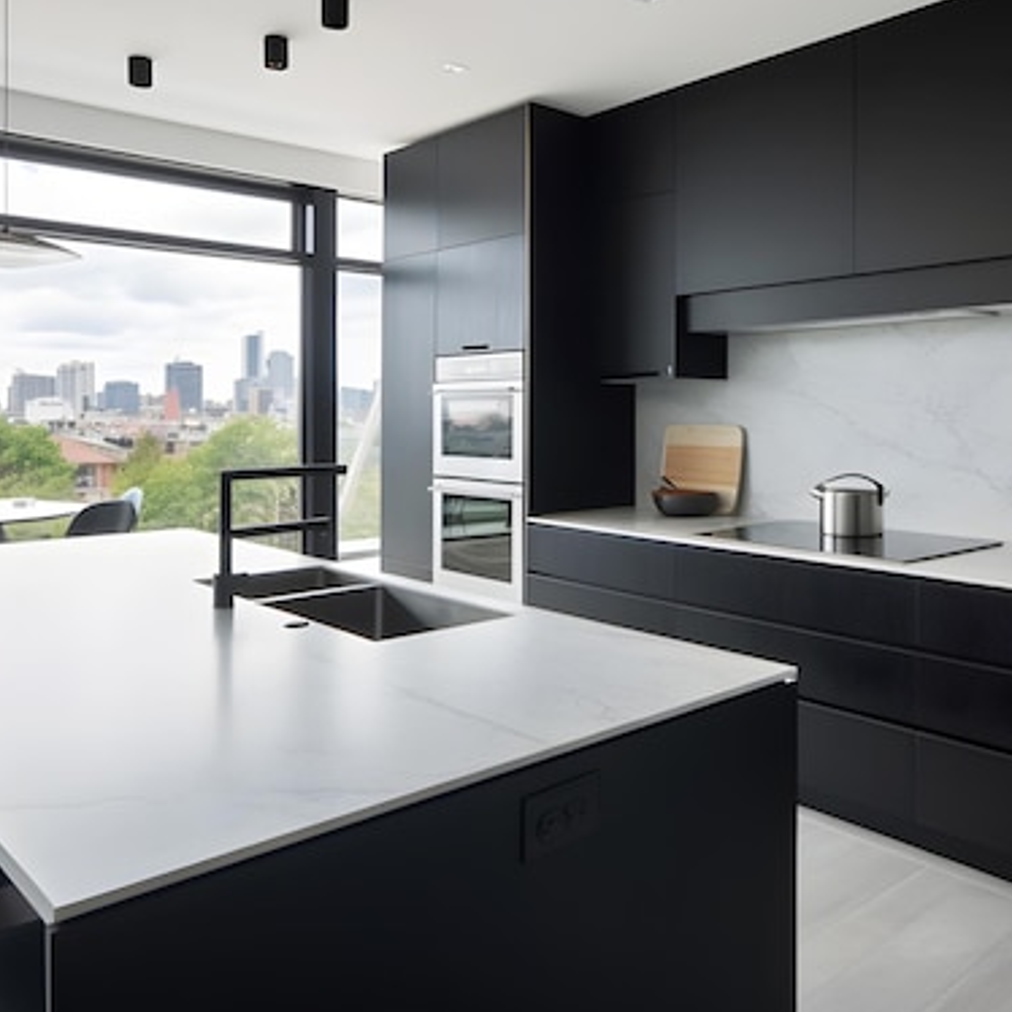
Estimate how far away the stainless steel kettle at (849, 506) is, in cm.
333.4
